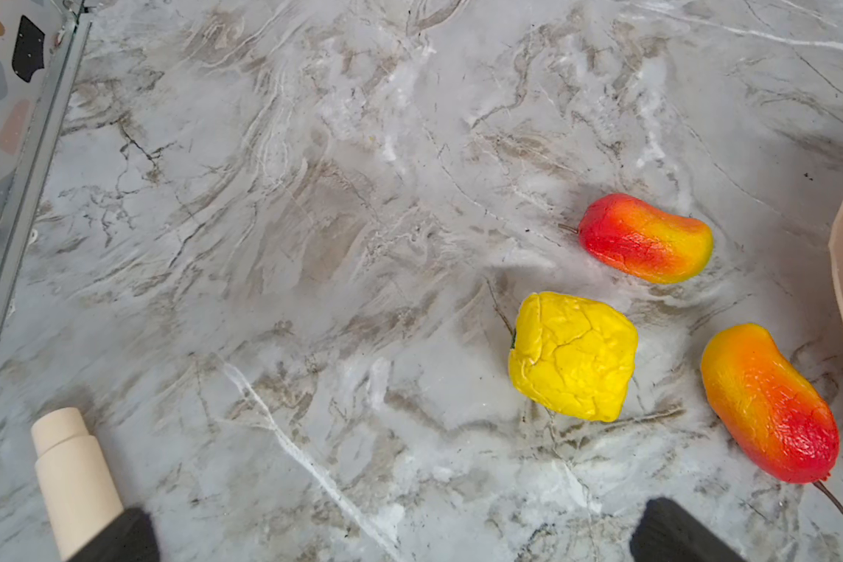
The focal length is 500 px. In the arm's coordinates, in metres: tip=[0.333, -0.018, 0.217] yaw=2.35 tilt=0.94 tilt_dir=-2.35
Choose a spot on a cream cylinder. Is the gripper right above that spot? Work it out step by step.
Cream cylinder: at (77, 490)
Spot straight below the gripper: (398, 529)
Gap right in the image ≈ -0.170 m
Gap up in the image ≈ 0.020 m
Image right, in the arm's axes = (cos(yaw), sin(yaw)) = (cos(2.35), sin(2.35)) = (-0.703, 0.711)
Image up, in the arm's axes = (-sin(yaw), cos(yaw)) = (-0.711, -0.703)
Move = gap right × image right + gap up × image up = -0.170 × (-0.703, 0.711) + 0.020 × (-0.711, -0.703) = (0.105, -0.135) m
Target = tip + move = (0.333, -0.018) + (0.105, -0.135) = (0.438, -0.153) m
Length of the move = √(0.105² + (-0.135)²) = 0.171 m
Lined up (within 0.02 m)? 0.171 ≥ 0.02, so no
